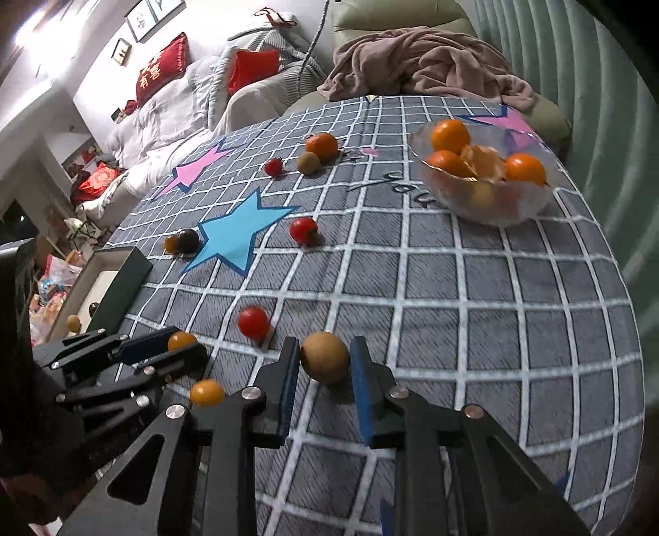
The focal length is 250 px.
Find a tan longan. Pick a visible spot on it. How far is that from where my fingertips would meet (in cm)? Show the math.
Where the fingertips would meet: pixel (325, 352), depth ≈ 12.9 cm
Tan longan: pixel (325, 356), depth ≈ 11.7 cm
Ahead = object depth - fingertip depth = 11.7 - 12.9 = -1.2 cm
Right of the fingertips ≈ 0.0 cm
Down from the fingertips ≈ -0.1 cm
Distance = √(ahead² + right² + down²) = √((-1.2)² + 0.0² + (-0.1)²) = 1.2 cm
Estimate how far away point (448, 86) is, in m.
0.517
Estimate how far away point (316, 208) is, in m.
0.224
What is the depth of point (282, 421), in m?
0.069
